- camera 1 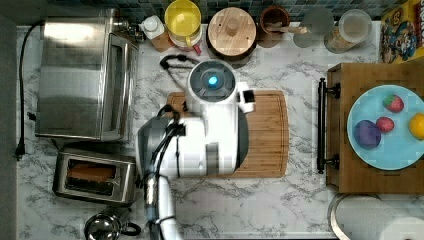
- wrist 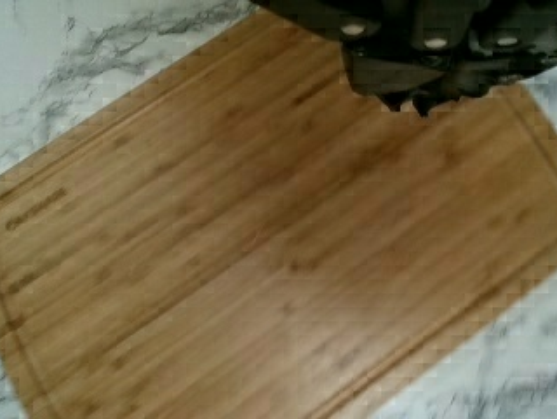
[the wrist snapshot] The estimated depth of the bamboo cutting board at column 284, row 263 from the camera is thirty-nine centimetres.
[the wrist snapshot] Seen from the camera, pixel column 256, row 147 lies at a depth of forty-one centimetres.
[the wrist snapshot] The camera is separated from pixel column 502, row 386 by thirty-six centimetres.
